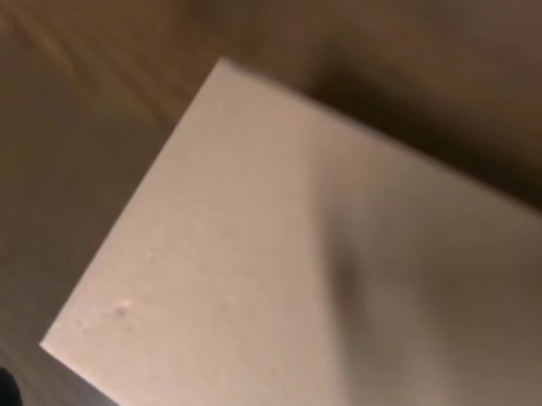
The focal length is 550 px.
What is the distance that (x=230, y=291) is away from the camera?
19.9 centimetres

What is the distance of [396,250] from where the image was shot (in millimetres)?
192

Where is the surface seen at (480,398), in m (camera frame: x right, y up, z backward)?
(0.068, -0.064, -0.175)

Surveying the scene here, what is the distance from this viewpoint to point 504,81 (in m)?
0.302

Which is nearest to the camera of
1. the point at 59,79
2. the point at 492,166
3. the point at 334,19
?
the point at 492,166

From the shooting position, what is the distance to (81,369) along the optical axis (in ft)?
0.667

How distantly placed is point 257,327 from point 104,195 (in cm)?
17.6

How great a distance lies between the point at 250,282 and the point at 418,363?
64 mm

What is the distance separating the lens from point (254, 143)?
0.212 metres

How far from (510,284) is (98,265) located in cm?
15.1

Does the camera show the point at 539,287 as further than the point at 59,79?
No

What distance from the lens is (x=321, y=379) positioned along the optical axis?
186mm

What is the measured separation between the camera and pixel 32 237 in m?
0.336

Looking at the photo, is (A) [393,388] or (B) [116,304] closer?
(A) [393,388]

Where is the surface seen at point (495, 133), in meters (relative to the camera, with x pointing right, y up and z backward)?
(0.123, 0.038, -0.297)

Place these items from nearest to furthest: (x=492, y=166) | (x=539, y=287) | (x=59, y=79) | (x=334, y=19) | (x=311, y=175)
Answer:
(x=539, y=287) < (x=311, y=175) < (x=492, y=166) < (x=334, y=19) < (x=59, y=79)

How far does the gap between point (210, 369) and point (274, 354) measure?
2.4 cm

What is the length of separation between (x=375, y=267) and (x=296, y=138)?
5.7 cm

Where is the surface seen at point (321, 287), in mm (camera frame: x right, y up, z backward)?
(18, -30, -193)

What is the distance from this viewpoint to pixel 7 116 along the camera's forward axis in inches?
14.22

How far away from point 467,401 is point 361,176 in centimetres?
8.4

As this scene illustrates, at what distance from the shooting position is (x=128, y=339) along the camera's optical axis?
0.665ft
